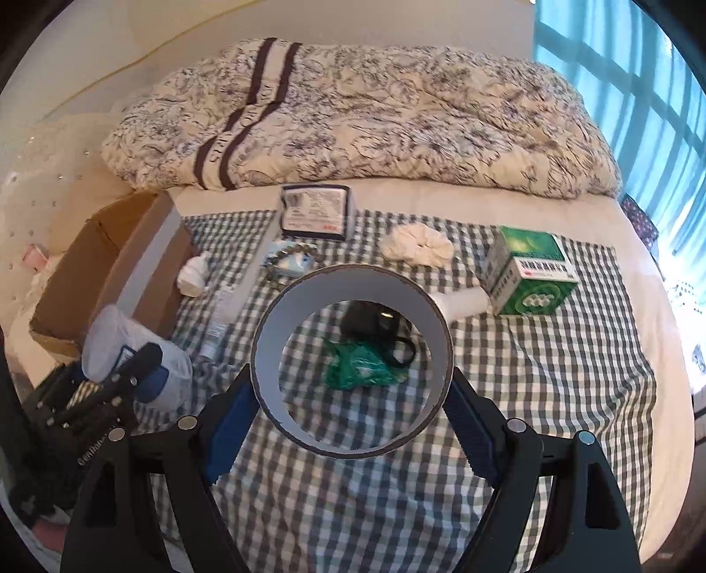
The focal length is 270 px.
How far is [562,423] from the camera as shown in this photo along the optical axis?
7.96 inches

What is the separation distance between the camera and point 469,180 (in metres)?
0.44

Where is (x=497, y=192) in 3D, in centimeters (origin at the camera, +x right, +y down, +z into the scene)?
(27.7, -19.8, 44.2)

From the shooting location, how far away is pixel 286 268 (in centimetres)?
36.4

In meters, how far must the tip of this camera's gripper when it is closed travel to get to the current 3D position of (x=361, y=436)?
0.15

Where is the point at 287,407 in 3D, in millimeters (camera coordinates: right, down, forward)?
(-69, 118, 266)

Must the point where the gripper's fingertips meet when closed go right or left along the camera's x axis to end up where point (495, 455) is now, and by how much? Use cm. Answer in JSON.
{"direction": "right", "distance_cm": 3.7}

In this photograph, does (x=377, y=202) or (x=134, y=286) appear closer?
(x=134, y=286)

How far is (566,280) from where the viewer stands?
0.757ft

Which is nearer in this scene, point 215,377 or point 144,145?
point 215,377

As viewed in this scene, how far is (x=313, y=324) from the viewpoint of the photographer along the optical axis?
322 millimetres

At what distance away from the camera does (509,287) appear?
0.26 m

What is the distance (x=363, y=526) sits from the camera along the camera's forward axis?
0.18 metres

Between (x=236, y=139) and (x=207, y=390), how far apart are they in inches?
23.34

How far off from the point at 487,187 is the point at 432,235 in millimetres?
229

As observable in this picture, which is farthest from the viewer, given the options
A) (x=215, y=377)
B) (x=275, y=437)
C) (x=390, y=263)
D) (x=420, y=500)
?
(x=390, y=263)

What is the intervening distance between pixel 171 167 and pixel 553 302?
2.820ft

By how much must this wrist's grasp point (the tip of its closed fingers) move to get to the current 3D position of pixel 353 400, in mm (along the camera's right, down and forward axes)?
(-1, 69, 131)

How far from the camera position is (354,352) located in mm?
265

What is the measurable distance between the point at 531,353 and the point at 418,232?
210 millimetres

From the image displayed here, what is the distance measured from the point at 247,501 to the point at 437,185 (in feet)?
1.85

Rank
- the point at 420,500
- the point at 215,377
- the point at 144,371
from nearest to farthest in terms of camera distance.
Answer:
the point at 144,371
the point at 420,500
the point at 215,377

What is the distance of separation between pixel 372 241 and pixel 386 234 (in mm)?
25

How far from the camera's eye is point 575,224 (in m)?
0.38

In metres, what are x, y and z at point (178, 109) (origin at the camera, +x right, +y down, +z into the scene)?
(-0.580, -0.617, 0.601)

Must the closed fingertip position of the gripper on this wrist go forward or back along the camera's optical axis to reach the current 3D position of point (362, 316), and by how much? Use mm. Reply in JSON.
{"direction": "forward", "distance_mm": 158}

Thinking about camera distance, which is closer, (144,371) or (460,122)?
(144,371)
